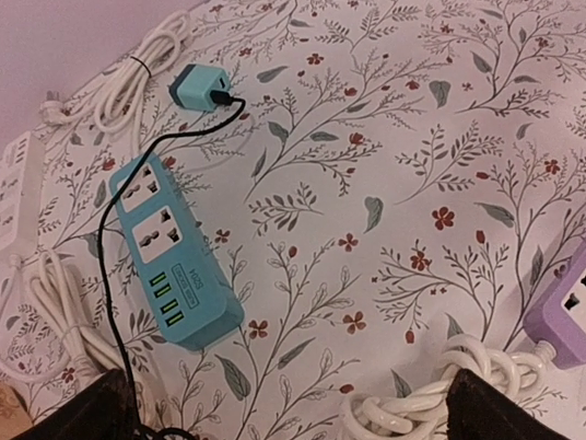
depth of the spot at (422,298)
Use mm. Answer: 224 mm
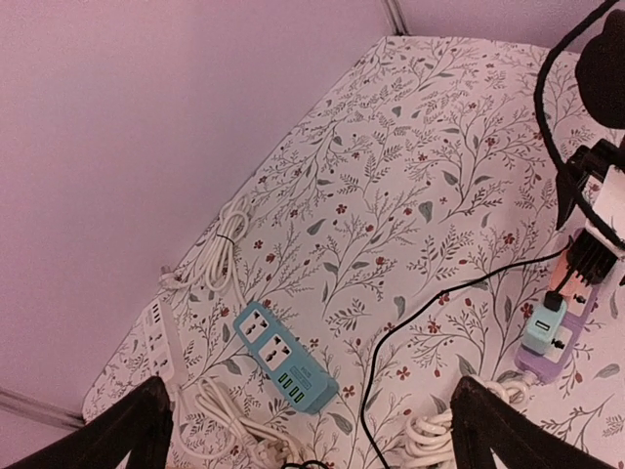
depth of the spot at (292,147)
Use mm. Answer: 624 mm
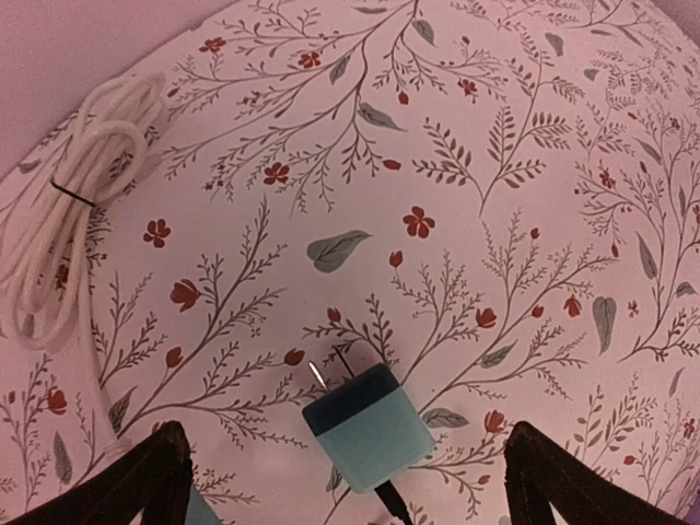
depth of the spot at (238,453)
Use mm. Answer: 158 mm
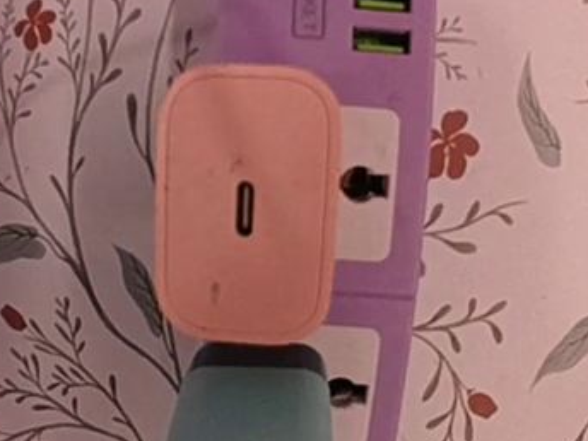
depth of the spot at (330,176)
Use mm. Answer: 89 mm
